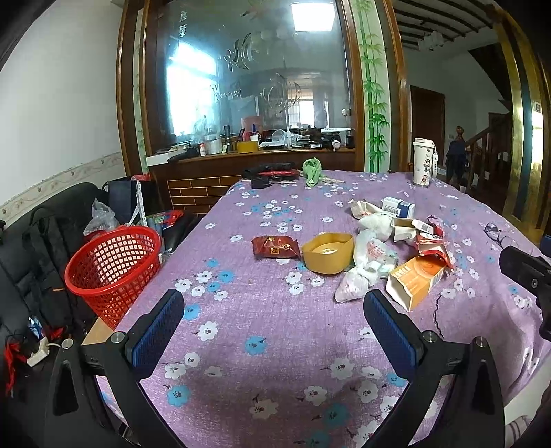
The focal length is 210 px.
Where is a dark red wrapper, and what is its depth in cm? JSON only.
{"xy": [276, 247], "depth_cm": 31.5}
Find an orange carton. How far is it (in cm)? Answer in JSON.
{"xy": [413, 281], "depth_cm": 21.6}
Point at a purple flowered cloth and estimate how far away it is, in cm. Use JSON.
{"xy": [276, 345], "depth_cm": 19.0}
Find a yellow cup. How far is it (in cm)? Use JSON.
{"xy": [328, 252], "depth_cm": 28.6}
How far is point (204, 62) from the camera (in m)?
0.956
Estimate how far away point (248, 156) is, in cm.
99.0
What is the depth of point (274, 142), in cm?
100.4
